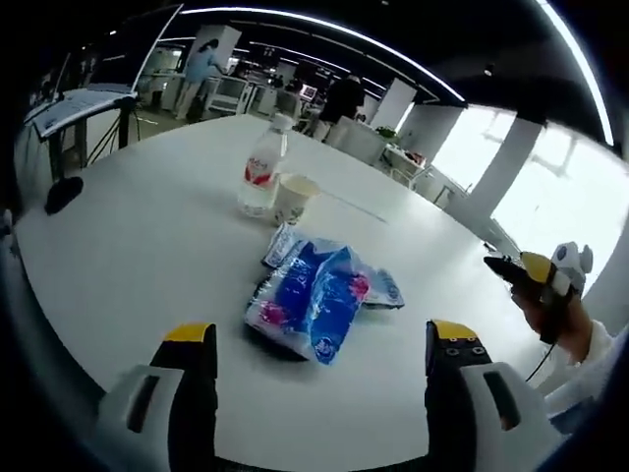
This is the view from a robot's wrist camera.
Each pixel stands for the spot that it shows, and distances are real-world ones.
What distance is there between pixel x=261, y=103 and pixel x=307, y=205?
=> 5601 mm.
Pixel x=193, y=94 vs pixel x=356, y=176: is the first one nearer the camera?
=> No.
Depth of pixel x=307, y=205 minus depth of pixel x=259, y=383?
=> 178 mm.
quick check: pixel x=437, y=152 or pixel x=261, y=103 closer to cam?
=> Pixel x=437, y=152.
